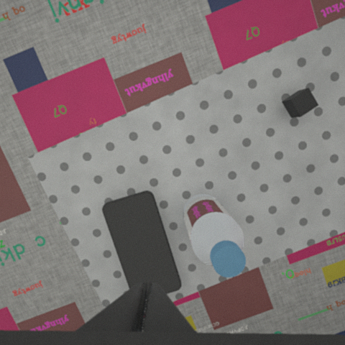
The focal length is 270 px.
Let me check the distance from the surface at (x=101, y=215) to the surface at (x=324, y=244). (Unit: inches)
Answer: 13.0in
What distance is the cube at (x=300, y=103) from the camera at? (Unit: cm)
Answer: 35.5cm
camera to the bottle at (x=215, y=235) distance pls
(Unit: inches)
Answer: 10.6in
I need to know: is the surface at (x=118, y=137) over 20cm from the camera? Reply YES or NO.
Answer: YES
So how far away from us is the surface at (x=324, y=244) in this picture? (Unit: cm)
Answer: 41.5cm
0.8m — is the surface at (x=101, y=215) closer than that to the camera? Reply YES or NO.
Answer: YES
